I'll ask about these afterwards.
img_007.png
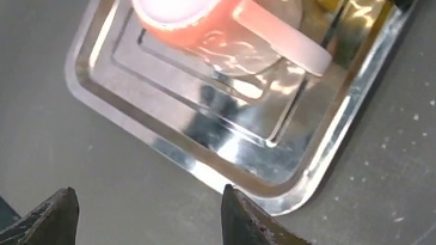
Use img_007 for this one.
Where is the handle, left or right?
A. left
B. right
B
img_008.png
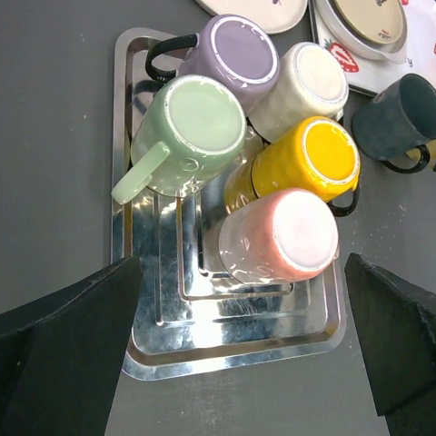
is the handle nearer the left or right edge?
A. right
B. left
B
